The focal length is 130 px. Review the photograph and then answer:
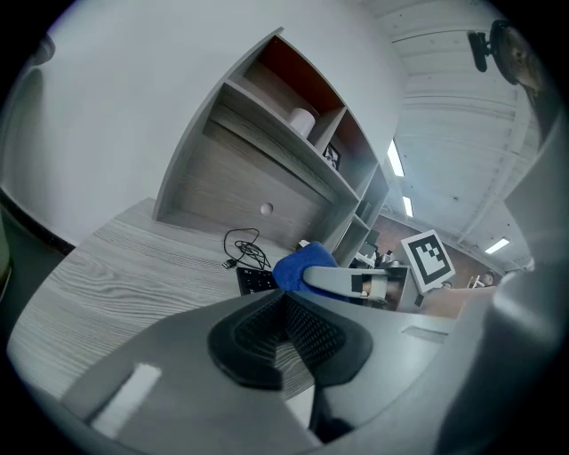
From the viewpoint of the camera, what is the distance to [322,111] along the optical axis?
0.41 m

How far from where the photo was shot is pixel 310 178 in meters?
0.52

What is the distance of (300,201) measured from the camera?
564 mm

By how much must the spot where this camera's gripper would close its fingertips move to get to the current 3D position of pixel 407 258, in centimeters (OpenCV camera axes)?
(13.0, -1.7, 0.6)

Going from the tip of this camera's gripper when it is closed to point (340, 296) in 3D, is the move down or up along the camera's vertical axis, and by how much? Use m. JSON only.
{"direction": "down", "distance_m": 0.036}

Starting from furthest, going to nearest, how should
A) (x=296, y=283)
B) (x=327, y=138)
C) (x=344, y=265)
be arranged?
(x=344, y=265)
(x=327, y=138)
(x=296, y=283)

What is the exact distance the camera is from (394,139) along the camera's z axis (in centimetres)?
143.5

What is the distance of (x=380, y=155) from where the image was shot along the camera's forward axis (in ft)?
2.47

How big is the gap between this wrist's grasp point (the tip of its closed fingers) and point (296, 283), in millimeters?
64

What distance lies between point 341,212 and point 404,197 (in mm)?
3777

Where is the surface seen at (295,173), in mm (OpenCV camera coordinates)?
(43, -195, 483)

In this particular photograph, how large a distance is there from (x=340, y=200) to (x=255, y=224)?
42.0cm

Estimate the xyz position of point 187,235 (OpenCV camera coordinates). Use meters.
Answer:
(-0.216, 0.021, 0.260)

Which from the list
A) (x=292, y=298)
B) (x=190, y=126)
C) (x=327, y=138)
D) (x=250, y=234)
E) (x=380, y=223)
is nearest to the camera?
(x=292, y=298)

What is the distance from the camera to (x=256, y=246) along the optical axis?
0.38 metres

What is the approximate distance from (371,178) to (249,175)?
0.52 metres

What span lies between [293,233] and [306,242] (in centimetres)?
9.6

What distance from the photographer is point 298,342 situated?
0.08 metres

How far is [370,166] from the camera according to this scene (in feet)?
1.76

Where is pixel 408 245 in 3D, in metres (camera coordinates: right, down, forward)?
(0.144, 0.023, 0.121)

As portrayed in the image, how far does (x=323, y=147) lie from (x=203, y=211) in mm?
425

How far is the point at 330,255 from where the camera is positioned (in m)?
0.20

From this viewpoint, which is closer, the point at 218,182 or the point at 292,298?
the point at 292,298

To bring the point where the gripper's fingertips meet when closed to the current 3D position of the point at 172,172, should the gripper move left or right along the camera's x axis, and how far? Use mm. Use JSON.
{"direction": "left", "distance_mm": 237}

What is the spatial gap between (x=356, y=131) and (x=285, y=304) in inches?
23.78

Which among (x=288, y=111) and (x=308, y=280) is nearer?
(x=308, y=280)

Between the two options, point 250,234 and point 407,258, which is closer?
point 407,258
